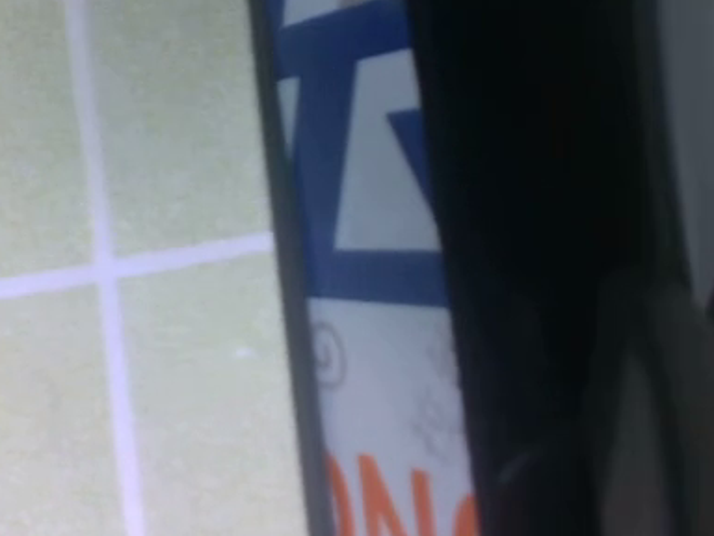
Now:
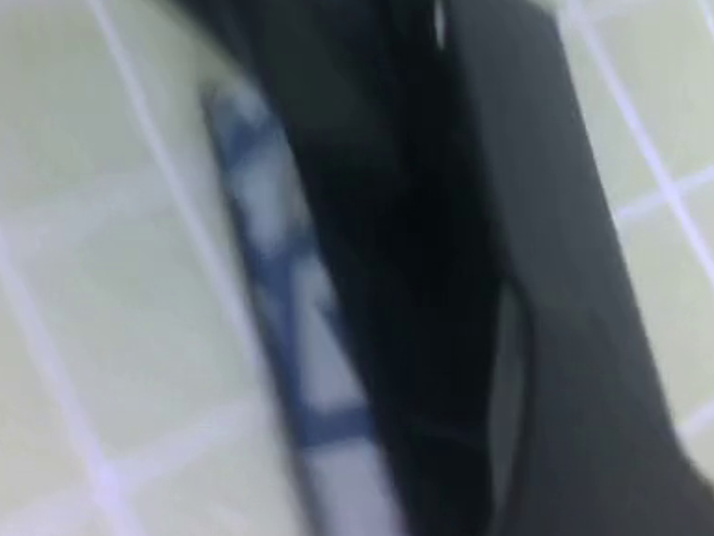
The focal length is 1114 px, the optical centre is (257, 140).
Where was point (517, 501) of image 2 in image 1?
on the gripper
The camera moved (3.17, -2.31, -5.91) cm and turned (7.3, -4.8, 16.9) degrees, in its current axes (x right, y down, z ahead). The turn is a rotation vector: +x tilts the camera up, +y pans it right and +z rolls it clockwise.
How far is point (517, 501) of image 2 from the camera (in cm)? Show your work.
In image 1: it moves with the camera, so can't triangulate
Estimated depth ≈ 7.3 cm
